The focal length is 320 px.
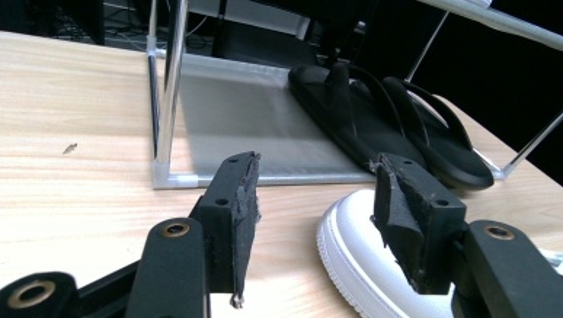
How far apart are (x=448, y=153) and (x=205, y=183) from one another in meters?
0.30

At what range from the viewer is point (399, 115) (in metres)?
0.41

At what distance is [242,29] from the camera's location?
1289mm

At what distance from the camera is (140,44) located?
1.83m

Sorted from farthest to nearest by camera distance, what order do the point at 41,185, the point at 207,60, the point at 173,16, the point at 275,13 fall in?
the point at 275,13
the point at 207,60
the point at 41,185
the point at 173,16

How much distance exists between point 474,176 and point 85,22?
5.742 feet

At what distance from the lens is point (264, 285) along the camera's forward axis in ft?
0.72

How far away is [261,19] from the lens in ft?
5.57

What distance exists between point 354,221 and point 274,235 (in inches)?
2.73

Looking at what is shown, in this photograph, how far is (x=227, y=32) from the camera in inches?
48.29

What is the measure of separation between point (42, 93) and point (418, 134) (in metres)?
0.42

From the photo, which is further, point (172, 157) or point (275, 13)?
point (275, 13)

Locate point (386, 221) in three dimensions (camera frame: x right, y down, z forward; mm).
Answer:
(30, 18, 89)

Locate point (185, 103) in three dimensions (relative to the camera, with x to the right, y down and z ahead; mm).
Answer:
(-109, -63, 363)

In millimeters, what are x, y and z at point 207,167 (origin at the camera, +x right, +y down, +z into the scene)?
(-68, 8, 291)

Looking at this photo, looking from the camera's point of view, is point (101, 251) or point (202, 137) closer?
point (101, 251)

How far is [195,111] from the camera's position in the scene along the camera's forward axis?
0.36m

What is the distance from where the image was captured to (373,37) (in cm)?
146.5

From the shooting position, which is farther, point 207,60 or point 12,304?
point 207,60

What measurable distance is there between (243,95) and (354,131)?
15.5 cm

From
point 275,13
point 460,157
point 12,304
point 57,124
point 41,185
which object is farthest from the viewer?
point 275,13

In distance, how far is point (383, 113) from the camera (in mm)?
423

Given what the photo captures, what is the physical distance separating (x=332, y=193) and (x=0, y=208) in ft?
0.85
